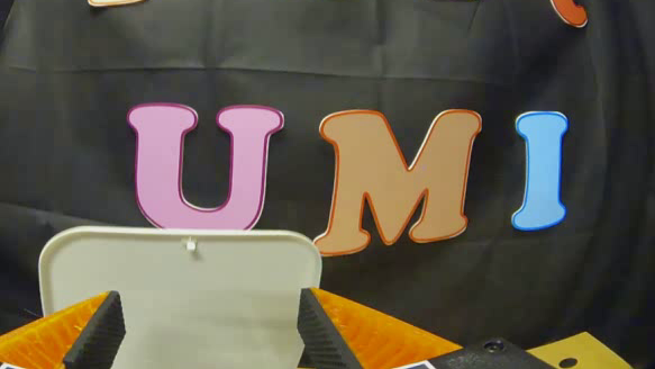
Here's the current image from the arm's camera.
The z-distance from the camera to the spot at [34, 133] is fifty-three centimetres.
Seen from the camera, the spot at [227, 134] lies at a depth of fifty-eight centimetres.
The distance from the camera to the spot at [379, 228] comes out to sixty-four centimetres.
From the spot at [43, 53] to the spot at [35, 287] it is sixty-one centimetres.
